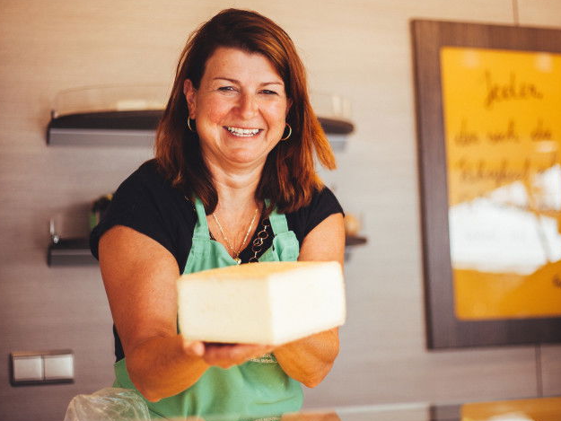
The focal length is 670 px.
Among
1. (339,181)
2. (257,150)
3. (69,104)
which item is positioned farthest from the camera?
(339,181)

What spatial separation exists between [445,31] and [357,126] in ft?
1.30

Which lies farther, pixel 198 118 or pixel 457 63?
pixel 457 63

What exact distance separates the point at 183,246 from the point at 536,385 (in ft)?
4.67

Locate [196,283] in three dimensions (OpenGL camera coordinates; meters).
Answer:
(-0.08, -0.07, -0.66)

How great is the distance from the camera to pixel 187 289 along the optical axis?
671 millimetres

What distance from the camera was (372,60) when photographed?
6.28 feet

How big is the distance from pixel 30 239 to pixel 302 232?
848 mm

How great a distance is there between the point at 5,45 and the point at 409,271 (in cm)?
123

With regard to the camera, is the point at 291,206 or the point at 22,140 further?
the point at 22,140

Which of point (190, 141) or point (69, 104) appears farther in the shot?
point (69, 104)

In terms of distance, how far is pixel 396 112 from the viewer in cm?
193

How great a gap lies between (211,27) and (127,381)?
560 mm

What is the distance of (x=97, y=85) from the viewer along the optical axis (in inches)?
65.9

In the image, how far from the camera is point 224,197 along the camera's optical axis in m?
1.09

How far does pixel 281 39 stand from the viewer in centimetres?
102

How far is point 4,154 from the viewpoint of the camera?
164cm

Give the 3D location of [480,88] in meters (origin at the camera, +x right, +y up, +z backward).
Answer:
(0.60, 0.37, -2.00)

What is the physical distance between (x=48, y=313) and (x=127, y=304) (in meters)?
0.85

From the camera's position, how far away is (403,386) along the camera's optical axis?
1.89 m

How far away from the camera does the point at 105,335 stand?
1675mm

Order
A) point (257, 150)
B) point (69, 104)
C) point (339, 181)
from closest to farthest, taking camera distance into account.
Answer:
point (257, 150) < point (69, 104) < point (339, 181)

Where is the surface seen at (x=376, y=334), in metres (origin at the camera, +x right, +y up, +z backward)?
(0.27, -0.35, -1.87)
